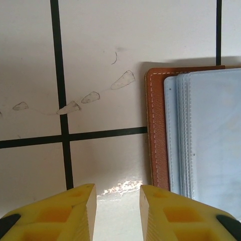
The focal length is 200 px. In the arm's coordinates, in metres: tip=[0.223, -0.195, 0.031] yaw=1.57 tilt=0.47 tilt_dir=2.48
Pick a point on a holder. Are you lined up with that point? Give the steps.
Holder: pixel (216, 135)
Going straight down, the gripper lands at: (106, 176)
Error right in the picture ≈ 0.063 m
Error up in the picture ≈ 0.023 m
Picture right, in the arm's axes = (cos(yaw), sin(yaw)) = (cos(1.57), sin(1.57)) = (0.001, 1.000)
Picture up, in the arm's axes = (-sin(yaw), cos(yaw)) = (-1.000, 0.001)
Move = error right × picture right + error up × picture up = 0.063 × (0.001, 1.000) + 0.023 × (-1.000, 0.001) = (-0.023, 0.063) m
Goal = tip + move = (0.223, -0.195) + (-0.023, 0.063) = (0.200, -0.132) m
Distance to move = √((-0.023)² + 0.063²) = 0.067 m
Lined up (within 0.02 m)? 0.067 ≥ 0.02, so no
